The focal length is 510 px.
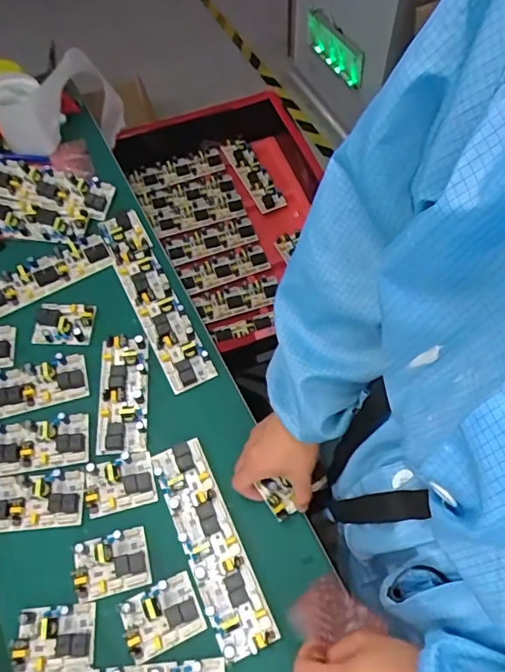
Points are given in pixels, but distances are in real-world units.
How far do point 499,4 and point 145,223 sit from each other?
666 millimetres

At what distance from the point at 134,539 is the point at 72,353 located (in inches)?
10.58

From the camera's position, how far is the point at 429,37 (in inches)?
11.47

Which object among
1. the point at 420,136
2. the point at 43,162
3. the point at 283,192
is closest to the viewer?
the point at 420,136

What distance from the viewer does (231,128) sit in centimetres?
130.3

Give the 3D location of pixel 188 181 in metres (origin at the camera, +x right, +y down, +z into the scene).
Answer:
(-0.160, -0.384, 1.277)

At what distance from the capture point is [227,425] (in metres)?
0.67

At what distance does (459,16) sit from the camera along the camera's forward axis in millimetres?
278

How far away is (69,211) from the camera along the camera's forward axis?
83.8 centimetres

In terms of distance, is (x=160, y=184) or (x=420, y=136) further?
(x=160, y=184)

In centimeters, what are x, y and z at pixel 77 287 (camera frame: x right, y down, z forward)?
(-26.4, -7.3, 77.2)

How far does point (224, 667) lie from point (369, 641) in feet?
0.56

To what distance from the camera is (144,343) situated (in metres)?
0.71

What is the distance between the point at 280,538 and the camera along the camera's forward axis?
59.4cm

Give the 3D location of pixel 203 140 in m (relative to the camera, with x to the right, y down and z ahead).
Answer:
(-0.125, -0.495, 1.294)

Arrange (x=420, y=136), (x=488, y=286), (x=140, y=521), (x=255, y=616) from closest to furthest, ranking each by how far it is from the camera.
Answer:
(x=488, y=286) < (x=420, y=136) < (x=255, y=616) < (x=140, y=521)

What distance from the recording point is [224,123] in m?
1.28

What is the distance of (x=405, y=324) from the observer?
1.083 ft

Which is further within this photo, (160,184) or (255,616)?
(160,184)

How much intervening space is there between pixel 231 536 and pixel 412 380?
340 millimetres

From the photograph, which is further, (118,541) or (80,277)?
(80,277)

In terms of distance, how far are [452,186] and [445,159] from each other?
0.06m

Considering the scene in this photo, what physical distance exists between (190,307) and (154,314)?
0.06m
